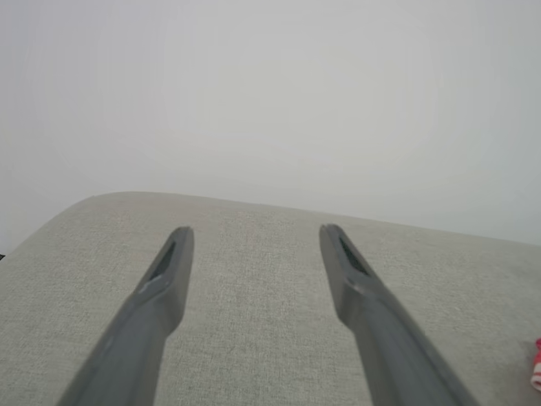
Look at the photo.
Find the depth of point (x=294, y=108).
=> around 21.9 in
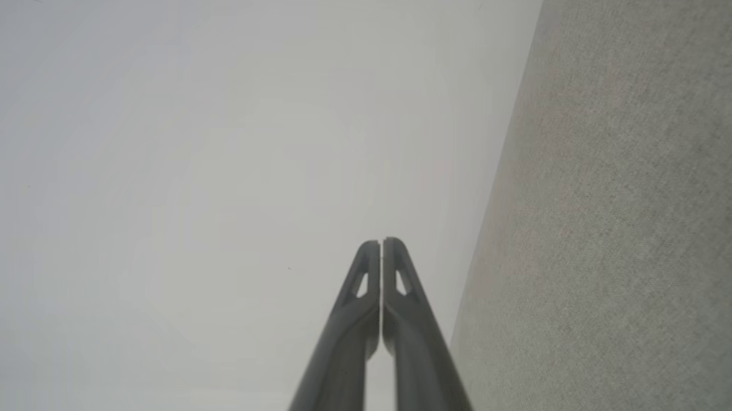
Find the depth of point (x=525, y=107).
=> around 12.8 in
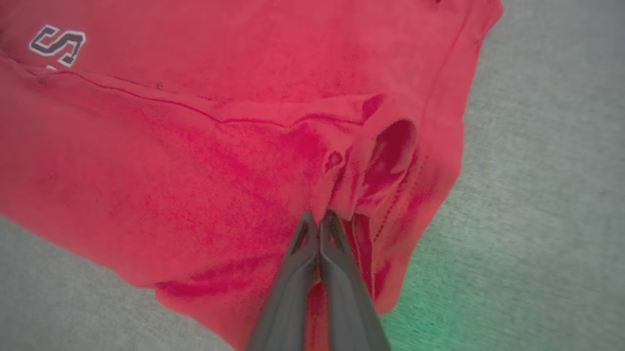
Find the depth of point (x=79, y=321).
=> around 5.1 in
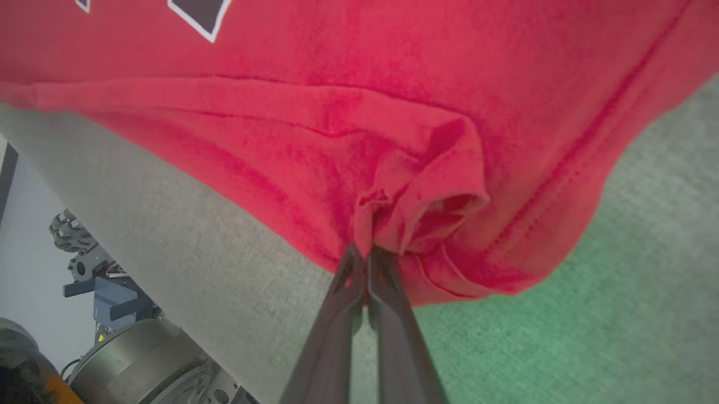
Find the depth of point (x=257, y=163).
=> around 4.7 in
